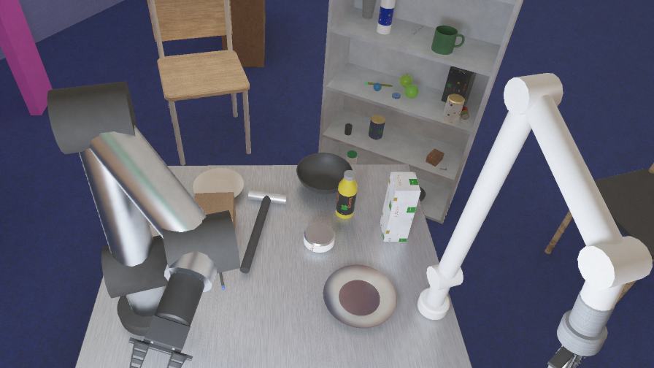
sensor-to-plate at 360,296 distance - 1.18 m
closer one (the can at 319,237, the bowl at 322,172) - The can
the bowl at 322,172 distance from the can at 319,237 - 0.29 m
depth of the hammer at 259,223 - 1.30 m
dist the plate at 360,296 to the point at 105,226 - 0.61 m
